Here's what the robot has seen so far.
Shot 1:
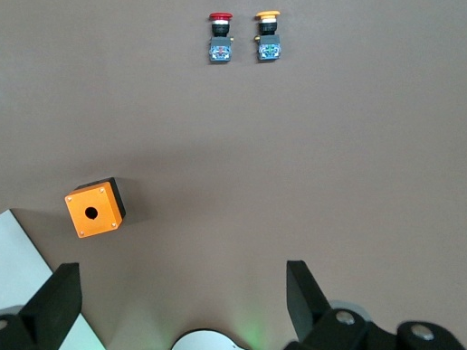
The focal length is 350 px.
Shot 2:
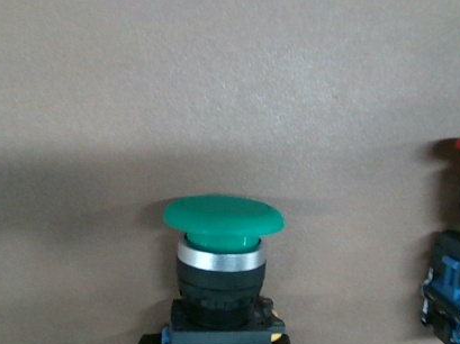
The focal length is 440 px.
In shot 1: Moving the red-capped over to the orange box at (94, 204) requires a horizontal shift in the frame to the left.
